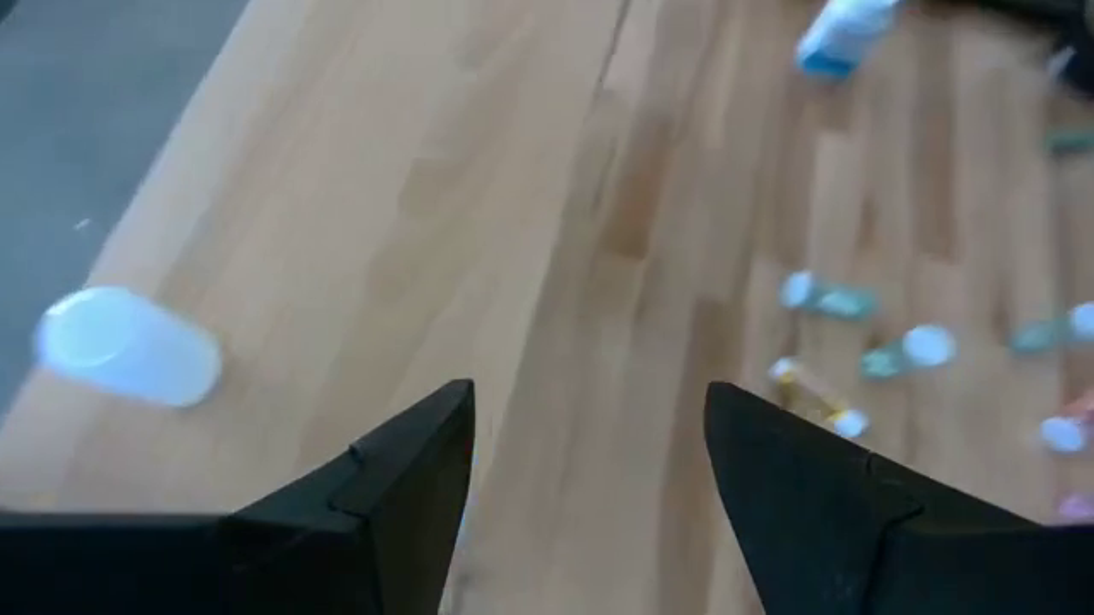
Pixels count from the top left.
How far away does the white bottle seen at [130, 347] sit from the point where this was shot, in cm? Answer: Depth: 17.9 centimetres.
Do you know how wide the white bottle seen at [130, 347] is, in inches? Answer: 1.4 inches wide.
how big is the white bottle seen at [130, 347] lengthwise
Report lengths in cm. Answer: About 6.4 centimetres, I think.
